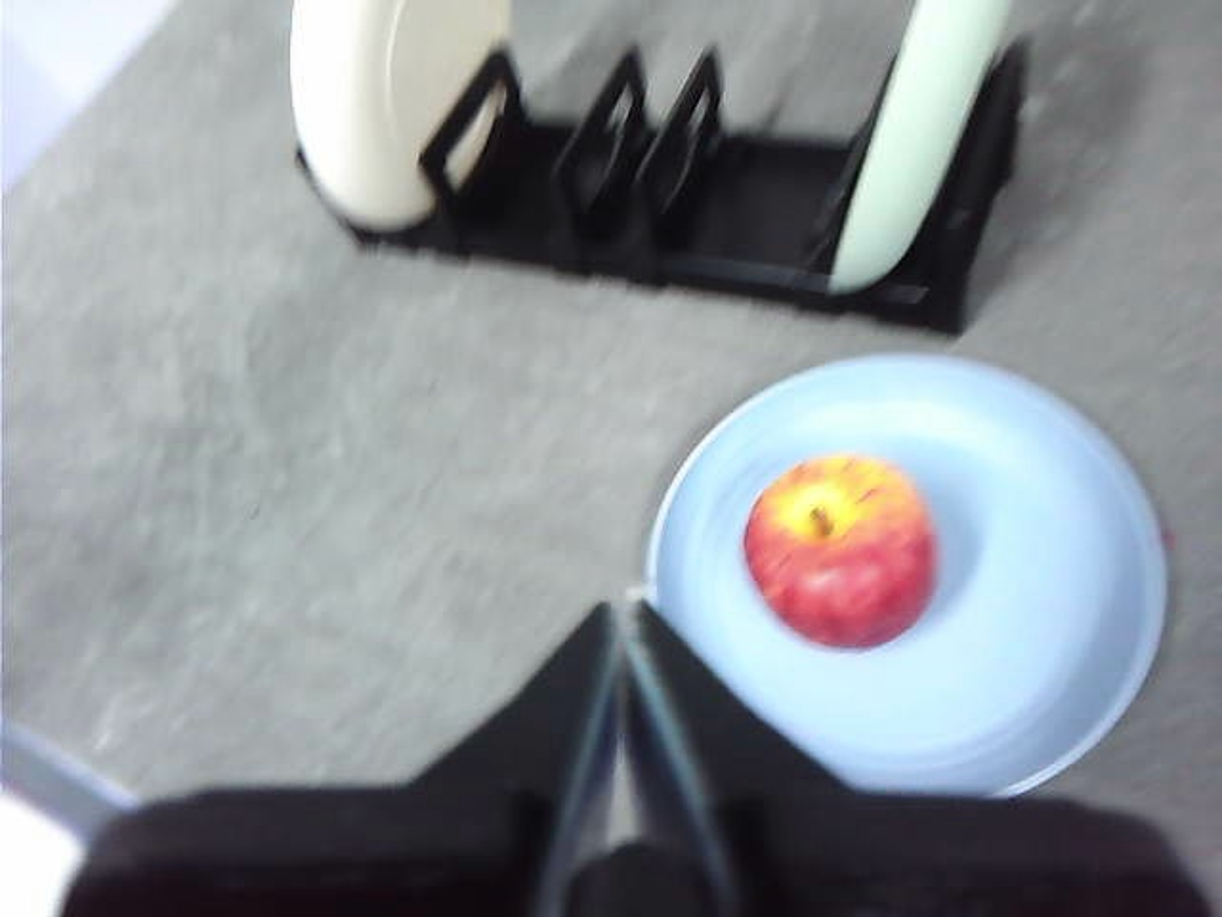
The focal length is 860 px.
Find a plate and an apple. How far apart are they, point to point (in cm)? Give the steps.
Plate: at (1051, 633), depth ≈ 34.2 cm
Apple: at (841, 547), depth ≈ 31.3 cm
Difference across the image ≈ 9.7 cm
Depth difference = 34.2 - 31.3 = 2.9 cm
Total distance = √(difference across the image² + depth difference²) = √(9.7² + 2.9²) = 10.1 cm
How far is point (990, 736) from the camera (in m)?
0.33
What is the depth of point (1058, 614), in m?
0.34
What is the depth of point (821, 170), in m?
0.49
